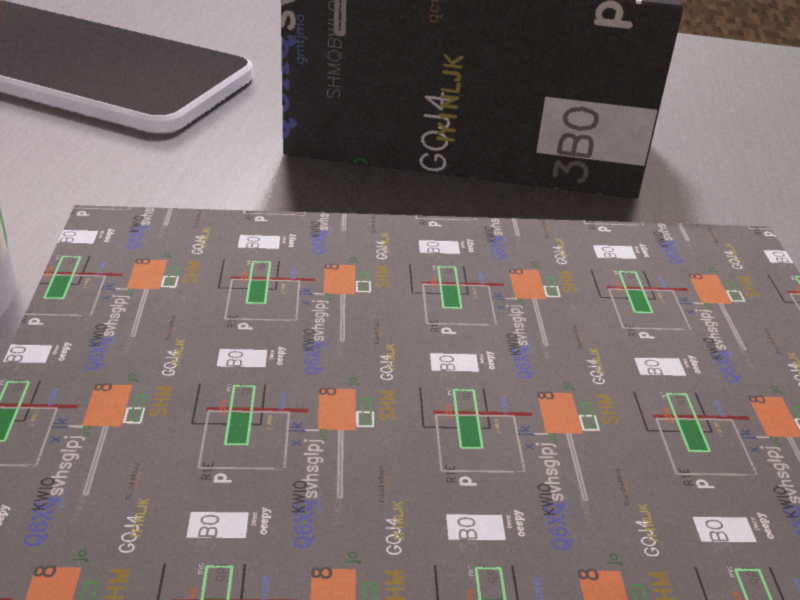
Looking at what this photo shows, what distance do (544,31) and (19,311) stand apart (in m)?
0.195

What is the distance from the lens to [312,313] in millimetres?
263

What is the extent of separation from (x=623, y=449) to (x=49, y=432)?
13.4 centimetres

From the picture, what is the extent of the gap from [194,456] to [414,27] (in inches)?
7.30

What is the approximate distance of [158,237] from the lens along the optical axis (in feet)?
0.946

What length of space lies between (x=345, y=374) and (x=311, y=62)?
0.152 metres

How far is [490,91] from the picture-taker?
0.347 meters

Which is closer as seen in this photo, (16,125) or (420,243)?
(420,243)

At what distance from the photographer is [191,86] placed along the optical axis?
15.84 inches

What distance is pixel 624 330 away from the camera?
26.5cm

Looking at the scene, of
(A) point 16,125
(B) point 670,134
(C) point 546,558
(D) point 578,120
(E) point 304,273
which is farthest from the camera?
(B) point 670,134

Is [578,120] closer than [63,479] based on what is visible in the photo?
No

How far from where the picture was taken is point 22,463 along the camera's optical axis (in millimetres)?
212

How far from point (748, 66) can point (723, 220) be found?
6.35 inches

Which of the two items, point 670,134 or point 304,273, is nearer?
point 304,273

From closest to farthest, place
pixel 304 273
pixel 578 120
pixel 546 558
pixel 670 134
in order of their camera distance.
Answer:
pixel 546 558 < pixel 304 273 < pixel 578 120 < pixel 670 134

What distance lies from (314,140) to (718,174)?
16.2 centimetres

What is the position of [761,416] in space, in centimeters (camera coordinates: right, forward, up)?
(9.0, 24.0, -2.9)

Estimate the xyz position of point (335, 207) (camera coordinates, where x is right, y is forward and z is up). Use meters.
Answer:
(-0.023, 0.346, 0.033)

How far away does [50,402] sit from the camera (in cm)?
22.9

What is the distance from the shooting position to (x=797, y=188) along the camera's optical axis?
0.379m

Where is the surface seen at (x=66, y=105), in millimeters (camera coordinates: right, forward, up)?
(-136, 392, 80)

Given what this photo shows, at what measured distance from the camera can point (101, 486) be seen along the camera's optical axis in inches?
8.21
